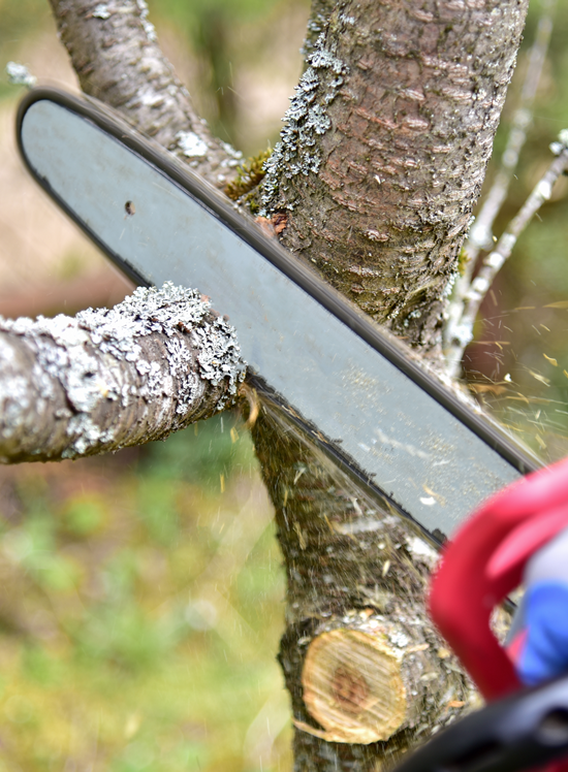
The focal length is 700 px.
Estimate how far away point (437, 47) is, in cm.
35.8
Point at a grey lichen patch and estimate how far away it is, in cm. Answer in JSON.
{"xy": [304, 123], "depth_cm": 41.0}
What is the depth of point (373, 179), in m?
0.394
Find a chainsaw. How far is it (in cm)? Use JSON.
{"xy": [273, 315], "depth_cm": 42.2}
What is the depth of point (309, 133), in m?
0.406
